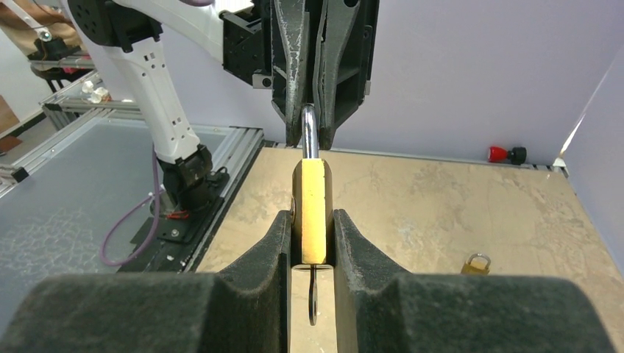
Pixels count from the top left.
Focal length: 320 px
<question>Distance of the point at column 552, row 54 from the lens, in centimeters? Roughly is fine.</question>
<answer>62 cm</answer>
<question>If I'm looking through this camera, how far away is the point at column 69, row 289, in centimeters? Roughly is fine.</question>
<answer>3 cm</answer>
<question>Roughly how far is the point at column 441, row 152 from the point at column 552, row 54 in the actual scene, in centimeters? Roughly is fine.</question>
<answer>30 cm</answer>
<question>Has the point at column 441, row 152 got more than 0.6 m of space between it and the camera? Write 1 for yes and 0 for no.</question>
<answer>1</answer>
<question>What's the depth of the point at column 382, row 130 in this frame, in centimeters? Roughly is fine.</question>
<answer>80 cm</answer>
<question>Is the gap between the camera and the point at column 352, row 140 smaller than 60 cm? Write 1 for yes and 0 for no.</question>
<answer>0</answer>
